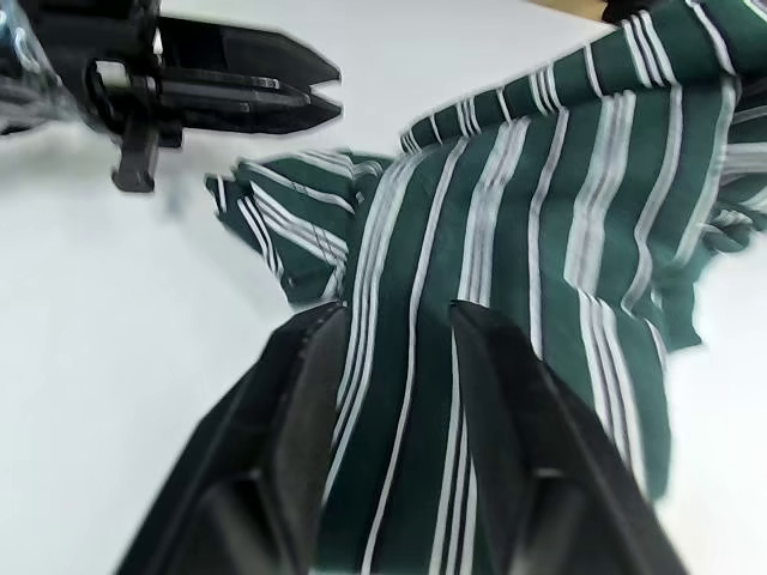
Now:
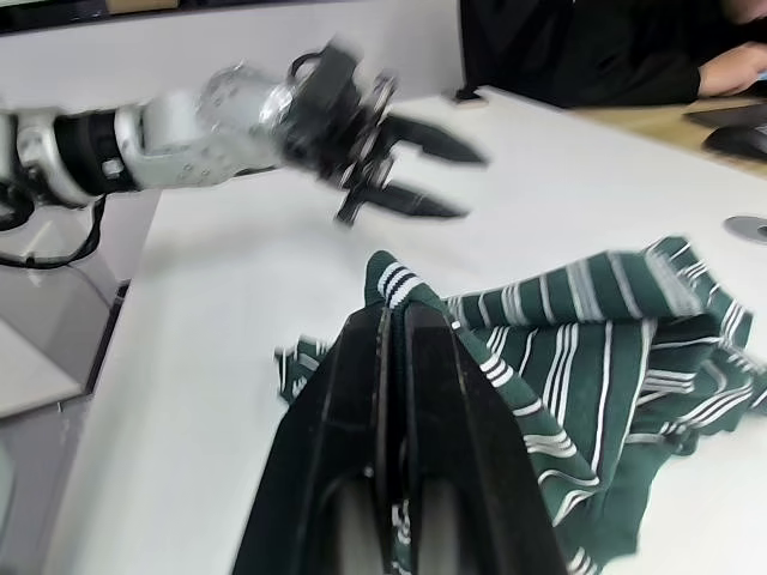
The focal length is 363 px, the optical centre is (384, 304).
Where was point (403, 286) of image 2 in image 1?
moved
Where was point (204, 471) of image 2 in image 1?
out of view
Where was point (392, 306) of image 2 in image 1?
moved
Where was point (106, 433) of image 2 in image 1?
out of view
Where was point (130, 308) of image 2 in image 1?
out of view
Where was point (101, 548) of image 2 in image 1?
out of view
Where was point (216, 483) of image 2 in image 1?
out of view
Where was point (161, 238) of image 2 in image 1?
out of view
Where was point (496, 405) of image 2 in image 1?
on the gripper
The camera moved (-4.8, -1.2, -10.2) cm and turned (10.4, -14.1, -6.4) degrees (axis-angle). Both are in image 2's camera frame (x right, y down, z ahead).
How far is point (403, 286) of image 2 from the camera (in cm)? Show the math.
Match in image 1: it moved, so can't triangulate
Depth ≈ 10.0 cm
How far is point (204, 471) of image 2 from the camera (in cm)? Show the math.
Match in image 1: out of view, so can't triangulate
Depth ≈ 21.9 cm
